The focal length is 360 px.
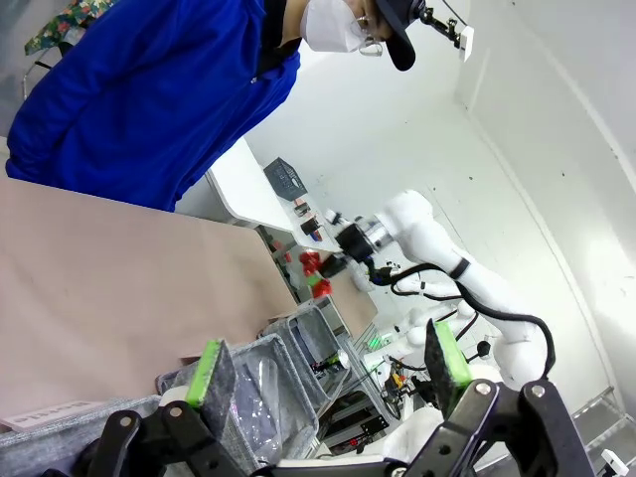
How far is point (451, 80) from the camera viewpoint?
2.947 meters

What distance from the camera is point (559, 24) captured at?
1300mm

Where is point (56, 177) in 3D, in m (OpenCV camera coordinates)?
(-0.464, -0.118, 0.514)

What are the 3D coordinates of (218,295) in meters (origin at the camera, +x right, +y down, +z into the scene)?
(-0.225, 0.116, 0.786)

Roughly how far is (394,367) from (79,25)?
9.400ft

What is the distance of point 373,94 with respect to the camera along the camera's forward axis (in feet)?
9.347

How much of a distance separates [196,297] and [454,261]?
0.569 meters

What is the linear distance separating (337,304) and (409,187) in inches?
70.77

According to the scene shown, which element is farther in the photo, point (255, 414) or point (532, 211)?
point (532, 211)

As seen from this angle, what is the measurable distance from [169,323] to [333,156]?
3214 mm

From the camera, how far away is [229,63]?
0.544 metres

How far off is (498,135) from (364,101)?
49.48 inches

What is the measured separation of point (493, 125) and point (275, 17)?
9.385 feet

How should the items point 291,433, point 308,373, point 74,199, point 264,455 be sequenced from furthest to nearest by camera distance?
1. point 308,373
2. point 291,433
3. point 264,455
4. point 74,199

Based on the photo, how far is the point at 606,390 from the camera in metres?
2.784

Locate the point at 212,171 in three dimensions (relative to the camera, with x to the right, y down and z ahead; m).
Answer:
(-0.365, -0.250, 1.193)

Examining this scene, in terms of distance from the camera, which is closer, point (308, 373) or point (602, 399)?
point (308, 373)

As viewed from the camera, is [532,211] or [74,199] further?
[532,211]

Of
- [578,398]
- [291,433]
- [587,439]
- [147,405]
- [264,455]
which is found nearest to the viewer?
[147,405]

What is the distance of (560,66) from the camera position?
1524 mm

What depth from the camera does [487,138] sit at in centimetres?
315.2

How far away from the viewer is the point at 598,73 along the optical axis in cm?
126.6

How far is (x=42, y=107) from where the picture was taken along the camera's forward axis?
42.2 centimetres
